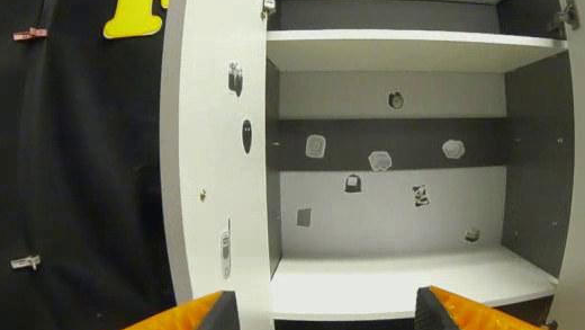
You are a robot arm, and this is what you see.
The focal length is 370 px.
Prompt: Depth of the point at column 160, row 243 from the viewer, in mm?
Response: 935 mm

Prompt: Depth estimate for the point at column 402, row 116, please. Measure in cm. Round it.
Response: 75 cm

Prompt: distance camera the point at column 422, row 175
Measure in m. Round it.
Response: 0.76 m

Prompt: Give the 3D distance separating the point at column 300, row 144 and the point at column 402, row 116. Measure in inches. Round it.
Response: 9 in

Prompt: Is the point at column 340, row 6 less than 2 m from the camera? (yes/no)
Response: yes

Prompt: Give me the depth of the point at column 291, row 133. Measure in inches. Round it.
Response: 31 in

